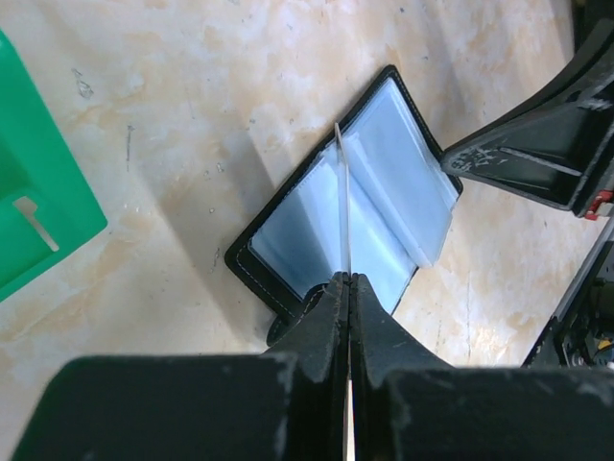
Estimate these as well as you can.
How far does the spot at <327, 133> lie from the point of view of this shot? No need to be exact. Approximately 22 cm
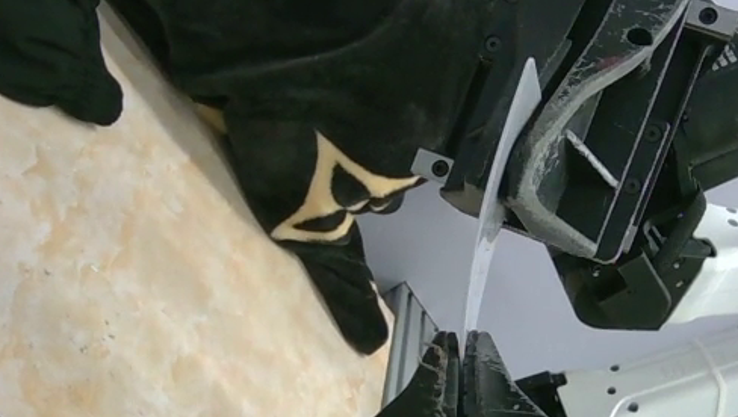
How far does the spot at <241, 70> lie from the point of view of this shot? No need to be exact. Approximately 50 cm
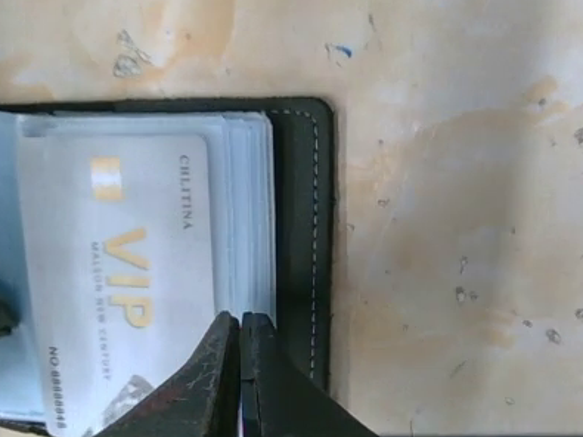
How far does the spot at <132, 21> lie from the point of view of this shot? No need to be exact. Approximately 16 cm
